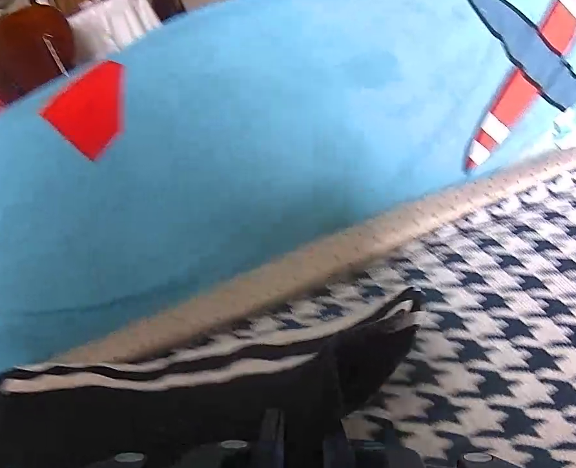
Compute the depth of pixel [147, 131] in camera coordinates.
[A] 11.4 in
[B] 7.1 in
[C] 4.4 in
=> A
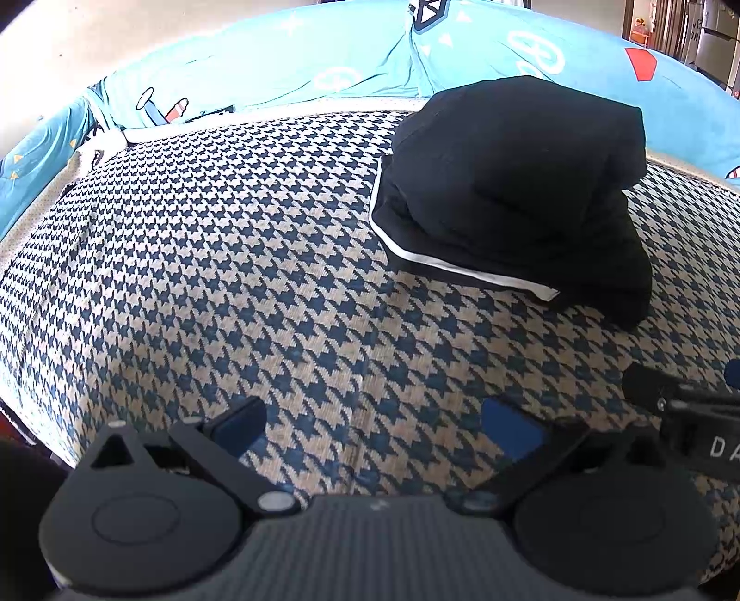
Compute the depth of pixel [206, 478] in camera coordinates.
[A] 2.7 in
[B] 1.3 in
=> A
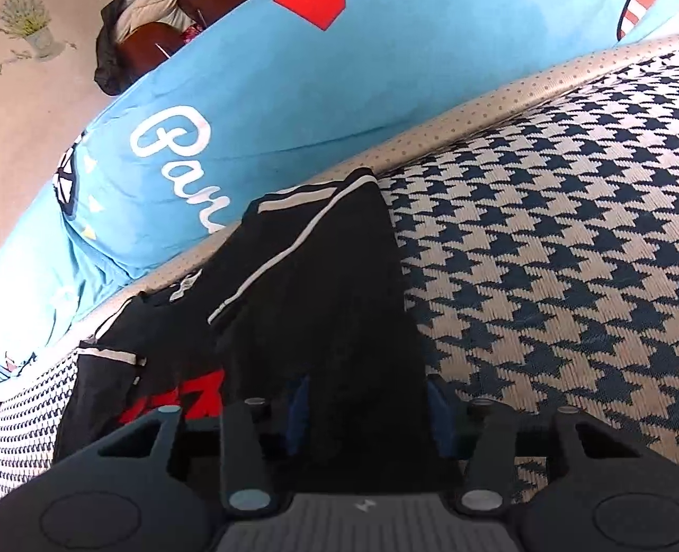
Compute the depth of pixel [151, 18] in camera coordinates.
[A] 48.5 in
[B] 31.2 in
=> A
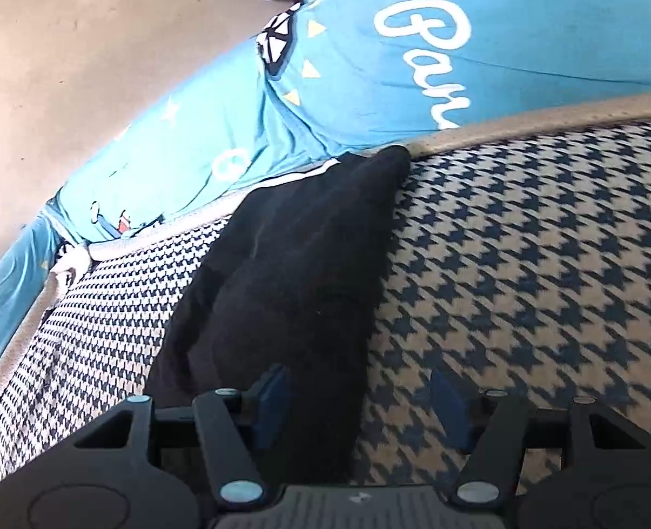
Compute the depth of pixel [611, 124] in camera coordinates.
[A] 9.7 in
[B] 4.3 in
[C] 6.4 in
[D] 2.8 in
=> A
